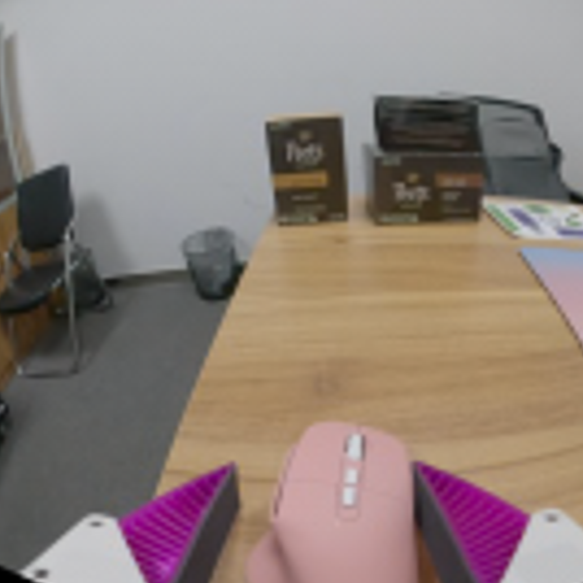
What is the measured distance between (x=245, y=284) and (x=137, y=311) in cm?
166.7

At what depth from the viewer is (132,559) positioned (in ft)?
0.241

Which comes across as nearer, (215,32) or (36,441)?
(36,441)

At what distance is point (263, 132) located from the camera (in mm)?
1619

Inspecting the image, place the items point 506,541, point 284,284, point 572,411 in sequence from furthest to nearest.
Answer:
1. point 284,284
2. point 572,411
3. point 506,541

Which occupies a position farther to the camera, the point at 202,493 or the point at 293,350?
the point at 293,350

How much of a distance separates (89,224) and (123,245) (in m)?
0.258

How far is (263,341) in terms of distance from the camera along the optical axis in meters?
0.320

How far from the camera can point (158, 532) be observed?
3.75 inches

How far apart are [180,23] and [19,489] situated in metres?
2.017

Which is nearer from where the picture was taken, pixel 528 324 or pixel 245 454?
pixel 245 454

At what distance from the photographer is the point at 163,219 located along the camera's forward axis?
1891mm

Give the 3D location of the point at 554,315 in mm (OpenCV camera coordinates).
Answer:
(245, 18, 294)

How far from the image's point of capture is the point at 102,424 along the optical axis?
1.232m

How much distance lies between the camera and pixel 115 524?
8.9 cm

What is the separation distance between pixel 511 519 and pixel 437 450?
12.3cm

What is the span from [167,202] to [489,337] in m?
1.817

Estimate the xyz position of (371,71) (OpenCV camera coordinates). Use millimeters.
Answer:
(329, -957, 1419)

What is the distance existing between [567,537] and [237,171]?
1.811m

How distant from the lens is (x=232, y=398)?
268 mm

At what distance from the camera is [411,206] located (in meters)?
0.473

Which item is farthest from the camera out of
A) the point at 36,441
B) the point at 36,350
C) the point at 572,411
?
the point at 36,350

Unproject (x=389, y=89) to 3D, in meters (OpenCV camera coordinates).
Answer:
(0.408, -0.889, 1.449)
